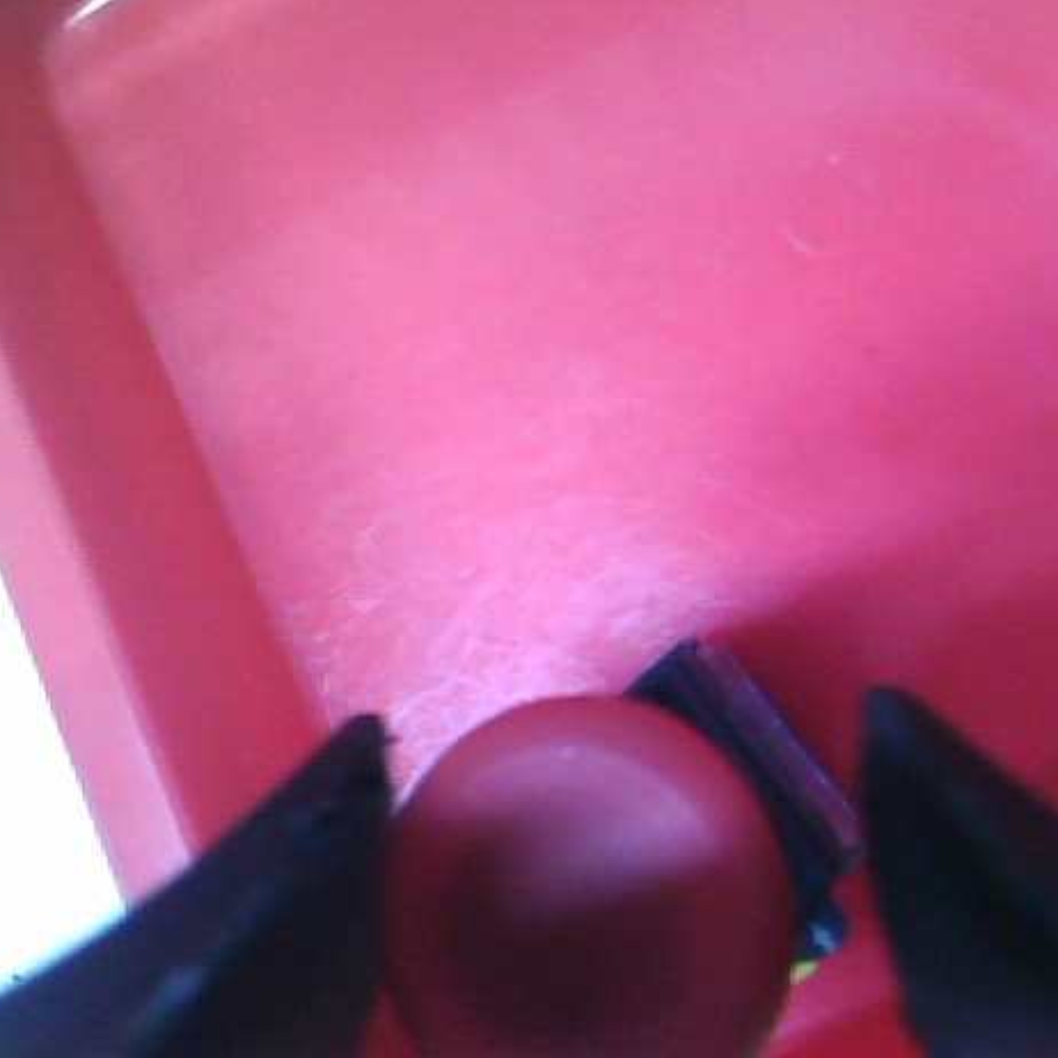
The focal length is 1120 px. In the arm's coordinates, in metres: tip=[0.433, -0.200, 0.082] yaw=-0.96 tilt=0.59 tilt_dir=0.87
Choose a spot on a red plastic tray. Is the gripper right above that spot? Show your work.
Red plastic tray: at (422, 342)
Spot straight below the gripper: (644, 791)
Error right in the image: about -0.047 m
Error up in the image: about 0.072 m
Image right, in the arm's axes = (cos(yaw), sin(yaw)) = (cos(-0.96), sin(-0.96)) = (0.574, -0.819)
Image up, in the arm's axes = (-sin(yaw), cos(yaw)) = (0.819, 0.574)
Move = error right * image right + error up * image up = -0.047 * (0.574, -0.819) + 0.072 * (0.819, 0.574) = (0.032, 0.080) m
New position = tip + move = (0.433, -0.200) + (0.032, 0.080) = (0.465, -0.120) m
Length of the move = sqrt(0.032^2 + 0.080^2) = 0.086 m
Lined up (within 0.02 m)? 0.086 >= 0.02, so no
